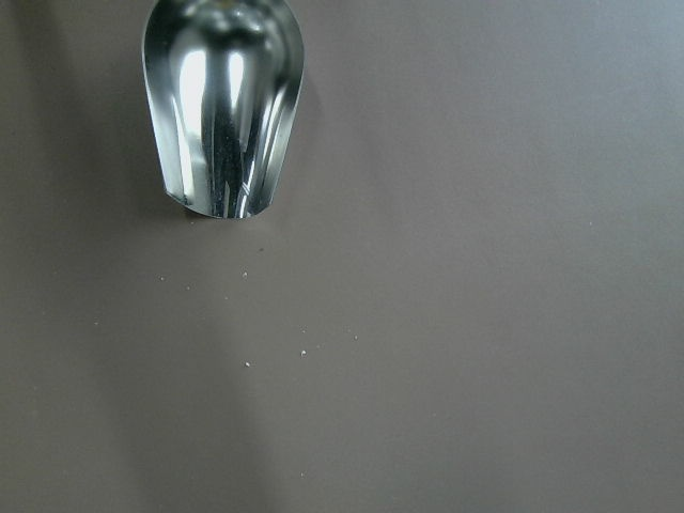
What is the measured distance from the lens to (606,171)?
349 millimetres

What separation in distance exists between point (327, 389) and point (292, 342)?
0.137ft

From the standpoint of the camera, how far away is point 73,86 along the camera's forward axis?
13.06 inches

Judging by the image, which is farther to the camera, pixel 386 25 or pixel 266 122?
pixel 386 25

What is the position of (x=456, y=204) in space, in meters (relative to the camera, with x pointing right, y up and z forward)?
(0.079, 0.035, 0.346)

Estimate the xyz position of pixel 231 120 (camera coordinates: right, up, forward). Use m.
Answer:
(-0.071, 0.085, 0.312)

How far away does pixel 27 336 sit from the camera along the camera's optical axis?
1.107ft

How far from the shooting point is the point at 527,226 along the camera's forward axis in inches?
13.72

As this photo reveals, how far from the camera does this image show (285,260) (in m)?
0.343

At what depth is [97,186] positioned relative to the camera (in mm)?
335

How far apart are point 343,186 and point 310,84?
7.3cm

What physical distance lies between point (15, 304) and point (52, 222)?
6.1cm

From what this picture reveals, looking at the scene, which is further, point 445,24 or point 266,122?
point 445,24

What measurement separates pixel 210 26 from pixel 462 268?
226 mm

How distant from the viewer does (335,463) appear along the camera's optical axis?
0.350 meters

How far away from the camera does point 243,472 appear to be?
348 mm

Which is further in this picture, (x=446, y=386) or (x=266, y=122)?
(x=446, y=386)

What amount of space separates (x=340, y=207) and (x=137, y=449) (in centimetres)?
22.0

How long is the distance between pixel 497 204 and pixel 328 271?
12.7 cm

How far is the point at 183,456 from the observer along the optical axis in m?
0.345

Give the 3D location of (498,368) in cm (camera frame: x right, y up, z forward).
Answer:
(11.1, -8.1, 35.2)
